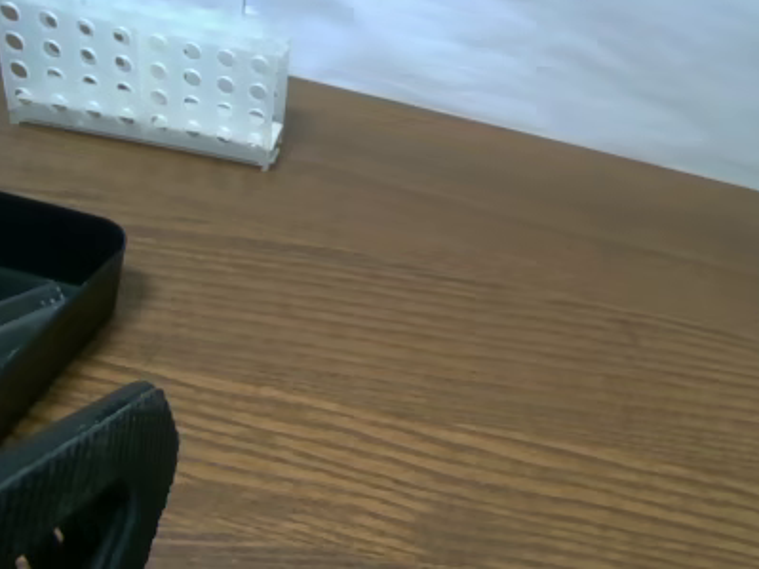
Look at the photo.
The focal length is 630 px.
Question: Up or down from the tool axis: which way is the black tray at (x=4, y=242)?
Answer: Down.

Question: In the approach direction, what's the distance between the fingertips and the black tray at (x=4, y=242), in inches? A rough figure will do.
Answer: 8 inches forward.

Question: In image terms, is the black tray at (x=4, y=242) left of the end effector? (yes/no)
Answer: Yes.

